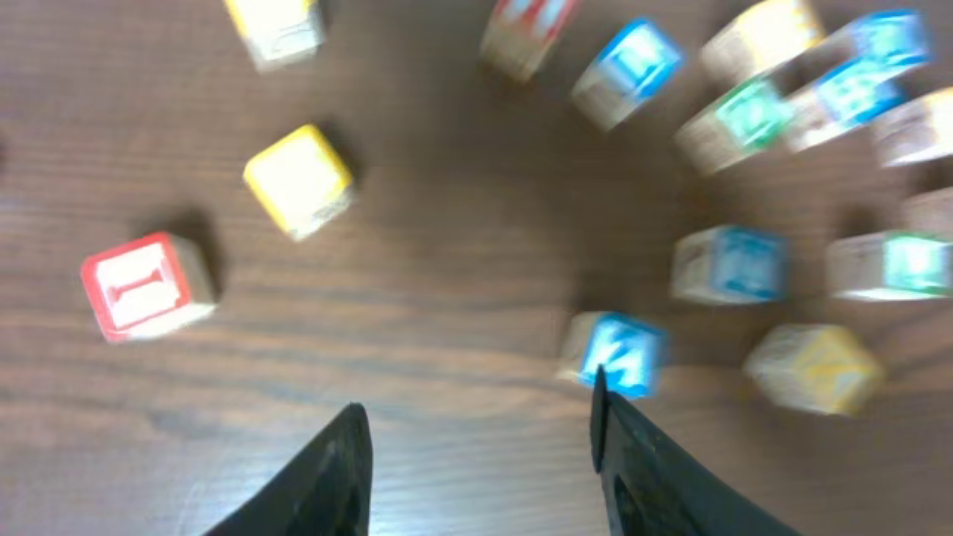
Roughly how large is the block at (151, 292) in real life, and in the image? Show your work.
Actual size ≈ 3.6 cm
Endpoints: (132, 242), (166, 333)
Size in pixels = √((166 − 132)² + (333 − 242)²) = 97 px
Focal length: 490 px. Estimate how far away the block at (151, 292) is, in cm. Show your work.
Distance = focal length × actual size ÷ size in pixels = 490 × 3.6 ÷ 97 = 18.2 cm
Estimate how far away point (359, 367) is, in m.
0.22
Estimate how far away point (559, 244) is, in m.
0.24
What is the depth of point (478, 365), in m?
0.22
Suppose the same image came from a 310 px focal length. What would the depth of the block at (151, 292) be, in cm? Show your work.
Distance = focal length × actual size ÷ size in pixels = 310 × 3.6 ÷ 97 = 11.5 cm
